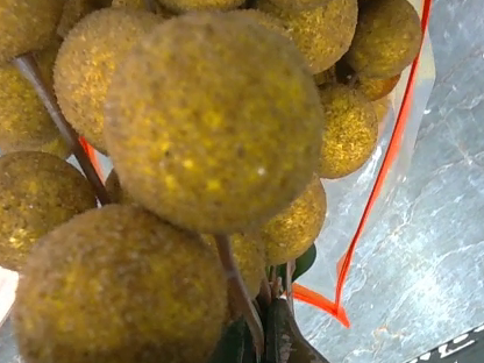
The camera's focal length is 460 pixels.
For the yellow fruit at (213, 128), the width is twenty-eight millimetres.
